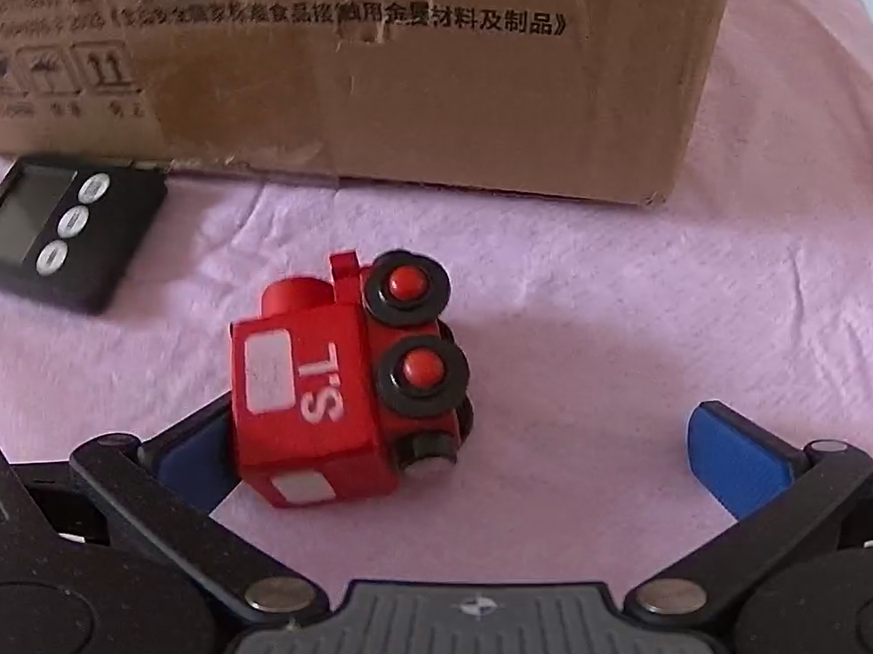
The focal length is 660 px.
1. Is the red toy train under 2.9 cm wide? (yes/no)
No
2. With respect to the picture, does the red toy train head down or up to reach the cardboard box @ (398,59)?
Up
